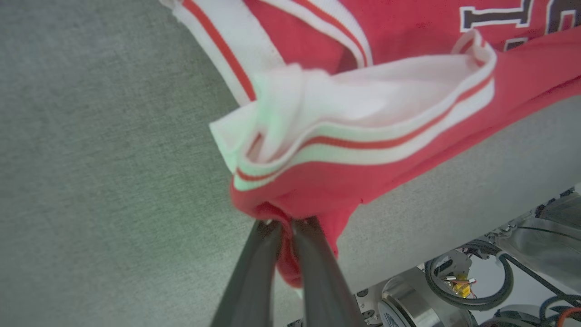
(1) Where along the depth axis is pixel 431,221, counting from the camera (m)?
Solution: 0.183 meters
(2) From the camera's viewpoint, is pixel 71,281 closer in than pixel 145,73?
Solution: no
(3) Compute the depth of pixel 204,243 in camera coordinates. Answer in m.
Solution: 0.141 meters
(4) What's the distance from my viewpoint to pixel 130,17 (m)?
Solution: 0.096 meters
